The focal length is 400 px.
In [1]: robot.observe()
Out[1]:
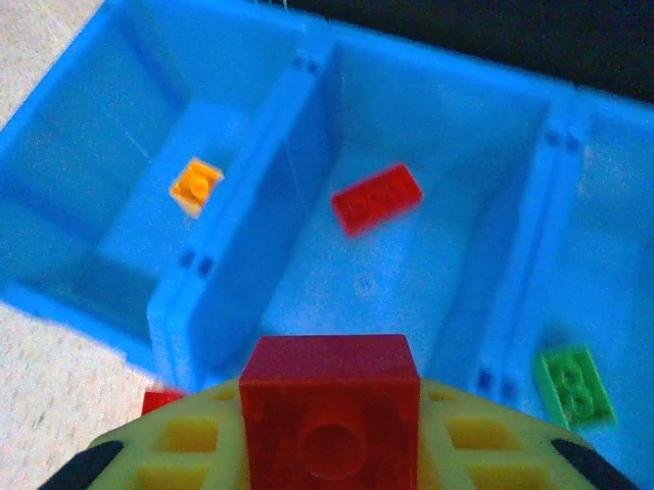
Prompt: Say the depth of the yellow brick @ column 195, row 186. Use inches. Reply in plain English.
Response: Looks like 11.6 in.

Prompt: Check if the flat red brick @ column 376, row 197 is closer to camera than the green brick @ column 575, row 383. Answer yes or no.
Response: no

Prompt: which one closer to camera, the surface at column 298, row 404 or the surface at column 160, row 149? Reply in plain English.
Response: The surface at column 298, row 404 sits closer.

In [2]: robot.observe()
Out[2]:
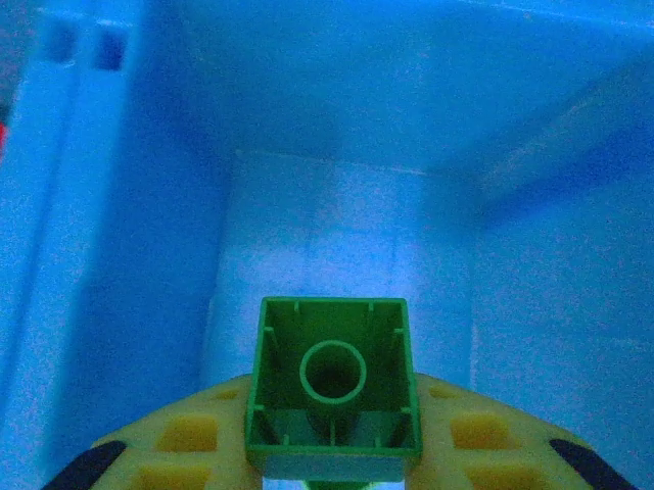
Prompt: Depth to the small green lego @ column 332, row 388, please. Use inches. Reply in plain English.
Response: Estimated at 4.0 in.

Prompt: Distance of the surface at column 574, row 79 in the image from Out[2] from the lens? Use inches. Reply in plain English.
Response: Looks like 4.6 in.

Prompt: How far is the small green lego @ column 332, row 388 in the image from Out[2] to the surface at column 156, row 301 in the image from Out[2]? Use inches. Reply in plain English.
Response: Roughly 2.4 in.

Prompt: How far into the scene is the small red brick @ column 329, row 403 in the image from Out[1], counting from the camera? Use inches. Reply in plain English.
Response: Depth: 2.5 in.

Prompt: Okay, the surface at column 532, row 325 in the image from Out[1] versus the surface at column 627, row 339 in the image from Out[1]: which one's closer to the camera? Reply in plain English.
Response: It looks like the surface at column 532, row 325 in the image from Out[1] is nearer.

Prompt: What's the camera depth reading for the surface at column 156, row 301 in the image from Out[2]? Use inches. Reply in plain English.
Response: Its depth is about 4.8 in.

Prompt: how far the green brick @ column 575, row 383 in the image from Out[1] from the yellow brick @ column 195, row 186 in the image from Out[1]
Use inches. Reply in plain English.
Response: Close to 11.5 in.

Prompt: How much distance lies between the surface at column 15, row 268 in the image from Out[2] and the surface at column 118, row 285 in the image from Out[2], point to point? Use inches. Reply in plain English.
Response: The distance is about 0.8 in.

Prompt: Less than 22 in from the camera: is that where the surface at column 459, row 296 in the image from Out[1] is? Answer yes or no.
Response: yes

